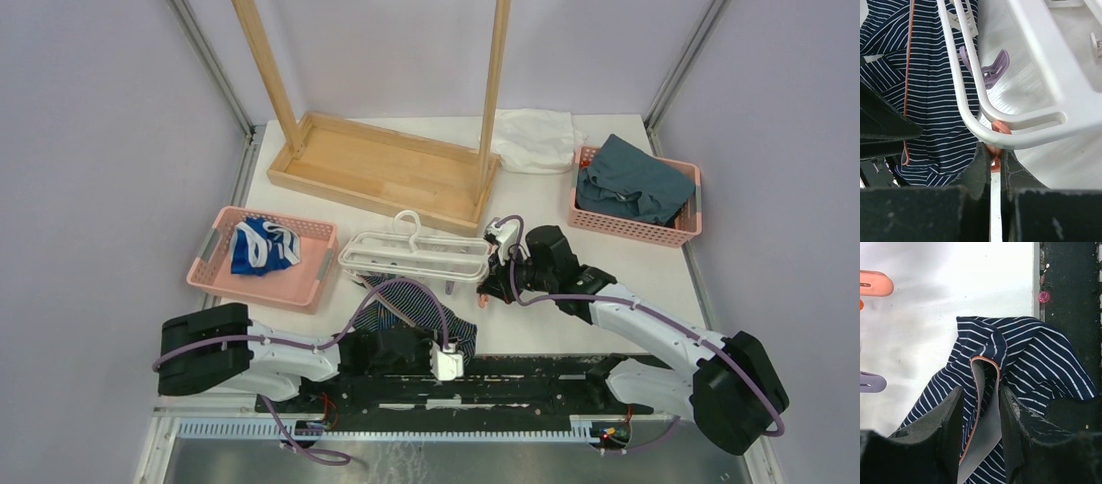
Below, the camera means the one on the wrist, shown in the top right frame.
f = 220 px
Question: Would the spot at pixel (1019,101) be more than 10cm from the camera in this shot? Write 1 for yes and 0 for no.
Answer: 1

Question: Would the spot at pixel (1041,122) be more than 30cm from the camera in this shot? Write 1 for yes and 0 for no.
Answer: 0

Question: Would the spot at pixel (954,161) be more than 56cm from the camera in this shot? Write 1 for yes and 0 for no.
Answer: 0

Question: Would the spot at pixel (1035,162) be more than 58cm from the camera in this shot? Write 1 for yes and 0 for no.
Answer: 0

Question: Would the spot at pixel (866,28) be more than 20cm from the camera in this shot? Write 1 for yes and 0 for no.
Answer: 1

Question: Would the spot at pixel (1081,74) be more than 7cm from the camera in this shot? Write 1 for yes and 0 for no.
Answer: 1

